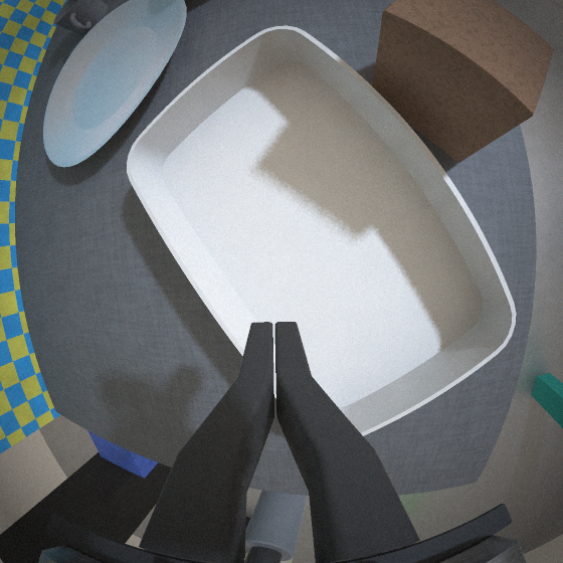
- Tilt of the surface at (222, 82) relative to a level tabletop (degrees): 90 deg
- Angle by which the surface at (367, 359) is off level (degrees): 0 deg
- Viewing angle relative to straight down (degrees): 16 deg
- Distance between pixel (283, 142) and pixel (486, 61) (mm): 150mm
